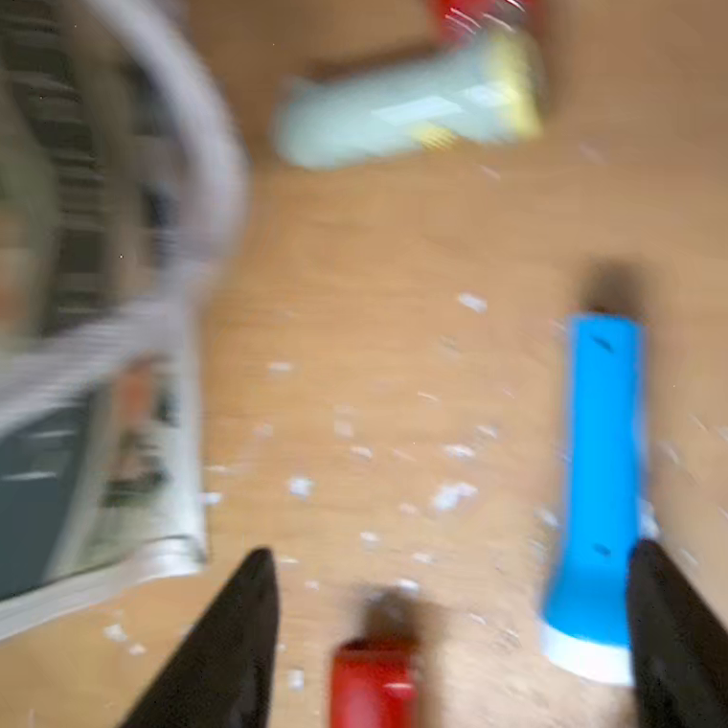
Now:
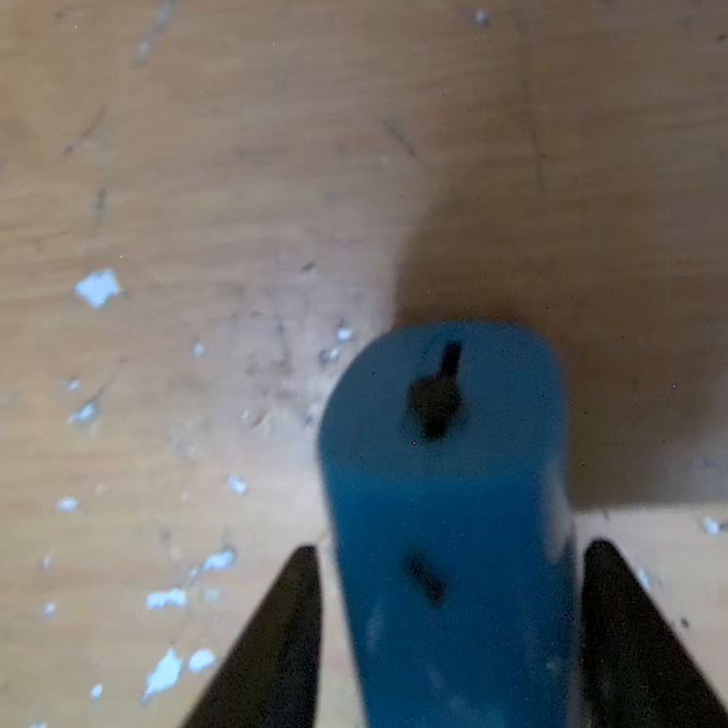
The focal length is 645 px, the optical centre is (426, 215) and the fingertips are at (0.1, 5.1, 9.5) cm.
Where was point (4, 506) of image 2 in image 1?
[398, 394]
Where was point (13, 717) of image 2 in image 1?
[359, 525]
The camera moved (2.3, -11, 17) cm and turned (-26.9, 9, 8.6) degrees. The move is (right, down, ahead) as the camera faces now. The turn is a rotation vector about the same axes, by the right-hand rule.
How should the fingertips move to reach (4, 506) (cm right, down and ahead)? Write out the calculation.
In image 1: (398, 394)
Lens distortion: small
With the camera's turn undone = (398, 394) rotated by (26.9, -9, -8.6) degrees = (299, 96)
Disparity in y = 96 - 506 = -410 px
Pixels from centre = 96 - 215 = -119 px
Depth = (focal length * move down - pixels from centre * move ahead) / disparity = (645 * (-11) - (-119) * 17) / (-410) = (-7095 - (-2023)) / (-410) = -5072 / (-410) = 12.4 cm
Right of the camera ~ -8.1 cm
Down from the camera ~ 5.2 cm
From the fingertips = (right, down, depth) - fingertips = (-8.1, 5.2, 12.4) - (0.1, 5.1, 9.5) = (-8.2, 0.1, 2.9) cm
Between the fingers? no
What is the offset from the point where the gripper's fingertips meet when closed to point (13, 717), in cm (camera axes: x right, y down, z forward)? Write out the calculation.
In image 1: (359, 525)
Lens distortion: small
With the camera's turn undone = (359, 525) rotated by (26.9, -9, -8.6) degrees = (287, 218)
Disparity in y = 218 - 717 = -499 px
Pixels from centre = 218 - 215 = 3 px
Depth = (focal length * move down - pixels from centre * move ahead) / disparity = (645 * (-11) - 3 * 17) / (-499) = (-7095 - 51) / (-499) = -7146 / (-499) = 14.3 cm
Right of the camera ~ -9.2 cm
Down from the camera ~ 10.4 cm
From the fingertips = (right, down, depth) - fingertips = (-9.2, 10.4, 14.3) - (0.1, 5.1, 9.5) = (-9.3, 5.3, 4.8) cm
Between the fingers? no
